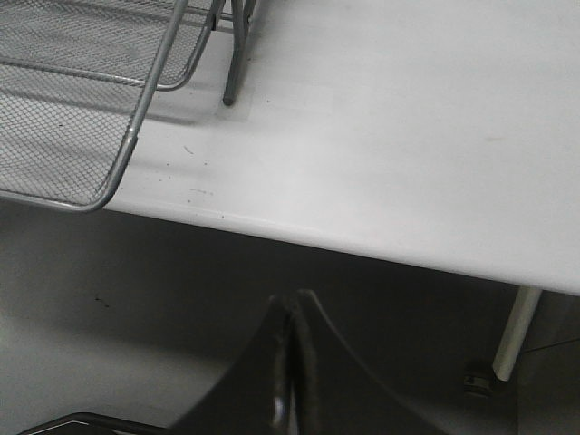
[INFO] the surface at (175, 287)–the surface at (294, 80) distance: 812 mm
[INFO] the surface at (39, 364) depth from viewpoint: 1053 mm
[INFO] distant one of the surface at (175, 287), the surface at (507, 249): the surface at (175, 287)
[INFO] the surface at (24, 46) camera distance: 428 mm
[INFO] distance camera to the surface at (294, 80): 429 mm
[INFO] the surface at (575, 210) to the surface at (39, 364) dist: 1124 mm
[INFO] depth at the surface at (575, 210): 377 mm
